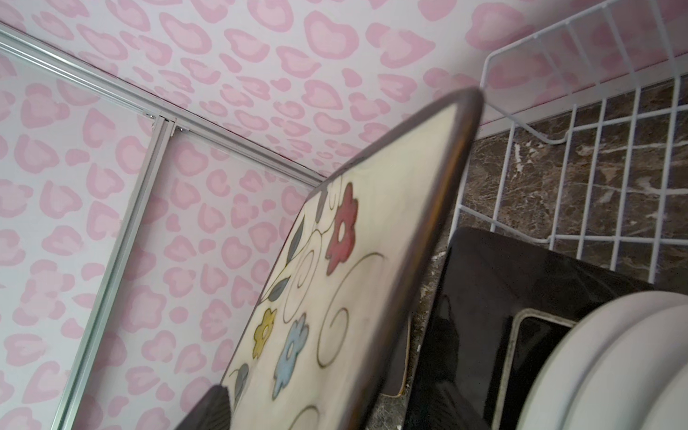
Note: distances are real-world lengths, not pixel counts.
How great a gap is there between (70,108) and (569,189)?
2.665 ft

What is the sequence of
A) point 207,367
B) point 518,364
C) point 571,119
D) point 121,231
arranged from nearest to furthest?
point 518,364 → point 571,119 → point 121,231 → point 207,367

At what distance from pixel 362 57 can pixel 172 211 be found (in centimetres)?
50.0

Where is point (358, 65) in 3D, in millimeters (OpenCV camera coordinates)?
(20, -193, 440)

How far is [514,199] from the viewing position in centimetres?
40.3

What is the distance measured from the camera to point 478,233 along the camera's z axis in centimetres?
19.2

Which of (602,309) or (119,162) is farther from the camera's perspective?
(119,162)

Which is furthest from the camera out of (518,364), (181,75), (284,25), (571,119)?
(181,75)

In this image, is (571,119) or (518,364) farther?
(571,119)

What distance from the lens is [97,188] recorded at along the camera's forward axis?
58.8cm

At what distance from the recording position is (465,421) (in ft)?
0.250

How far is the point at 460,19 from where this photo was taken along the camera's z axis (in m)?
0.347

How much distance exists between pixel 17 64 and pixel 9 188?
0.681 ft

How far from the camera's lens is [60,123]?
22.12 inches

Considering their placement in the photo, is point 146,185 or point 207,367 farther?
point 207,367

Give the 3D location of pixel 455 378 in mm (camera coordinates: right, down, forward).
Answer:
(60, 84, 172)

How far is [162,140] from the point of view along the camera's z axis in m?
0.635

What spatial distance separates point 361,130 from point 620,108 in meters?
0.358

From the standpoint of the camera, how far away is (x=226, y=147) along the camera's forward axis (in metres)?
0.720

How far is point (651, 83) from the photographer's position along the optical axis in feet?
1.082

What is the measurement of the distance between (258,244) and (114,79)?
0.430 m

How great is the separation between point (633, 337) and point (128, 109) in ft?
2.594

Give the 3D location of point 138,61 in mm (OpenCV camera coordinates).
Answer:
(-363, -251, 538)
